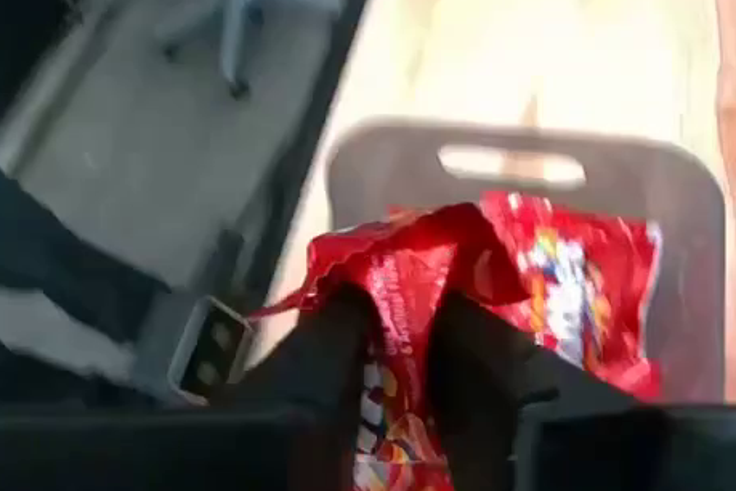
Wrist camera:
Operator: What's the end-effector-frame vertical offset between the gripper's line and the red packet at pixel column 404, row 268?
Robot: up: 0.012 m
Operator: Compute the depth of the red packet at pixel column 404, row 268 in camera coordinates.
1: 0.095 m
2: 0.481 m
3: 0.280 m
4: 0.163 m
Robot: 1
